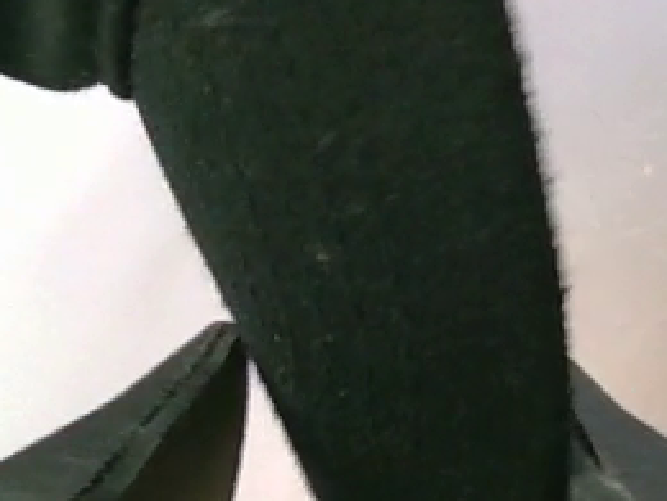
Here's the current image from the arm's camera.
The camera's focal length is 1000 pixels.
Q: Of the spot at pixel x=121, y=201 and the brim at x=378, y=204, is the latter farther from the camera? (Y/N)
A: N
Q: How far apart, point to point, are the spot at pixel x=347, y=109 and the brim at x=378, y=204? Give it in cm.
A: about 0.9 cm
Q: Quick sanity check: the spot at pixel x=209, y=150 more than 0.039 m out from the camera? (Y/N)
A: Y
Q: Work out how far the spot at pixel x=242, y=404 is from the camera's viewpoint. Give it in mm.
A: about 143 mm
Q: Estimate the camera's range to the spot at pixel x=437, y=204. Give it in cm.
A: about 8.4 cm
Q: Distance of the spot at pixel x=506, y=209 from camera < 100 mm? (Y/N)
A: Y
